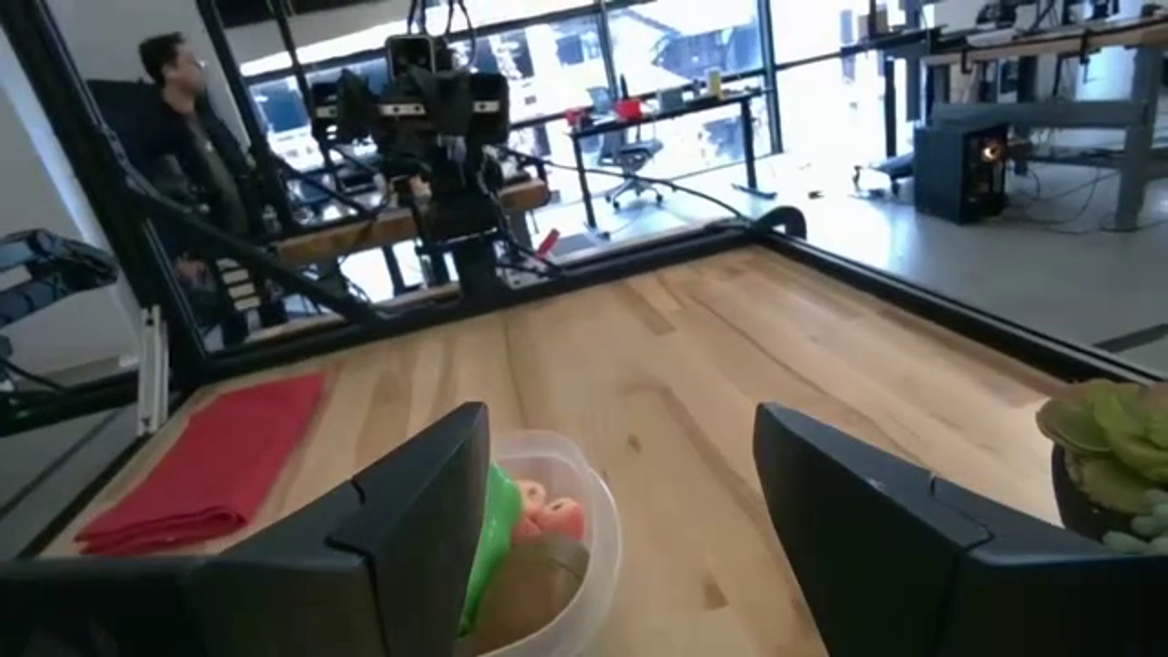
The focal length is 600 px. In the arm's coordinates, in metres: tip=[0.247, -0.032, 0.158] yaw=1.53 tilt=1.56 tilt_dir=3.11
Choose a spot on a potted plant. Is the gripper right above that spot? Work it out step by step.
Potted plant: at (1105, 418)
Where the gripper would land: below the picture
Offset right in the picture ≈ 0.181 m
Offset up in the picture ≈ 0.111 m
Picture right, in the arm's axes = (cos(yaw), sin(yaw)) = (cos(1.53), sin(1.53)) = (0.041, 0.999)
Picture up, in the arm's axes = (-sin(yaw), cos(yaw)) = (-0.999, 0.041)
Move = offset right · picture right + offset up · picture up = 0.181 · (0.041, 0.999) + 0.111 · (-0.999, 0.041) = (-0.103, 0.185) m
Target = tip + move = (0.247, -0.032) + (-0.103, 0.185) = (0.144, 0.153) m
Distance to move = √((-0.103)² + 0.185²) = 0.212 m
Lined up (within 0.02 m)? 0.212 ≥ 0.02, so no
